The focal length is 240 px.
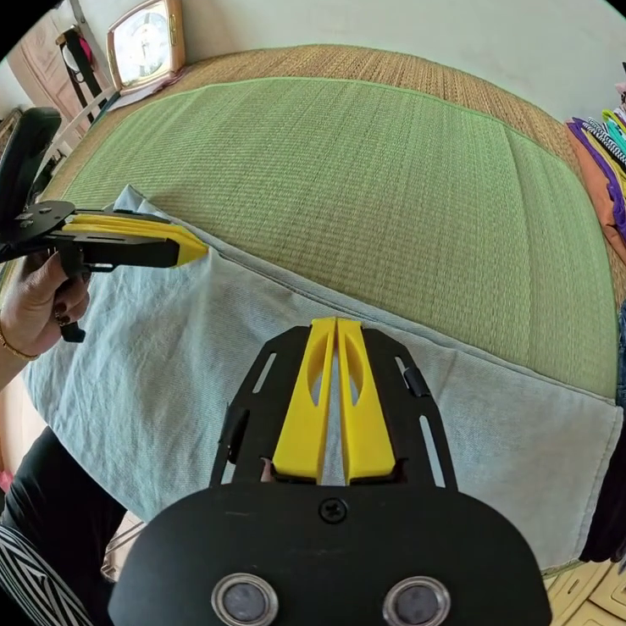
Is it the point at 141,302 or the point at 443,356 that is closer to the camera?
the point at 443,356

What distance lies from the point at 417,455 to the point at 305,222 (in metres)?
0.207

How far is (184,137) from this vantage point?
0.964 feet

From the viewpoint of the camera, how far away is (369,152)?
23.8 centimetres

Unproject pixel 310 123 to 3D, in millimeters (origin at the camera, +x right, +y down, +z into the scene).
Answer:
(-8, -252, 262)

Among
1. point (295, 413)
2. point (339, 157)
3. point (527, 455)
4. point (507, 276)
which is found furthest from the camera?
point (339, 157)

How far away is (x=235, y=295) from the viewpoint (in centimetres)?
19.9

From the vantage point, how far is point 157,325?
0.196 meters

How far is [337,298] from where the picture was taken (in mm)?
188

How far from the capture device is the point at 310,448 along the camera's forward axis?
6.2 centimetres

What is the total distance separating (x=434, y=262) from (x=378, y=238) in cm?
5.5

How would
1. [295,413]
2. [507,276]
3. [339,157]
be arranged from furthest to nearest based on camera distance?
[339,157] > [507,276] > [295,413]

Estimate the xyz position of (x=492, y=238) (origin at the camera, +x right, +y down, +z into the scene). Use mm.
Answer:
(181, -79, 195)

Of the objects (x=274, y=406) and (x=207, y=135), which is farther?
(x=207, y=135)

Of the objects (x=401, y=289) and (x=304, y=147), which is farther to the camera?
(x=304, y=147)

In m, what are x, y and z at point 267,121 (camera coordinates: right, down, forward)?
(-0.068, -0.269, 0.274)

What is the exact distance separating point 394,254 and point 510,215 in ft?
0.531

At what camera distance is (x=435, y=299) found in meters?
0.185

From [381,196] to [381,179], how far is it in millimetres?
25

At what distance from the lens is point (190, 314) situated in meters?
0.195

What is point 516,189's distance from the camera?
21.0 centimetres

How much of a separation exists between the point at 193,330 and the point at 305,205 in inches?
6.11

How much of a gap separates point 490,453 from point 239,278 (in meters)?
0.260
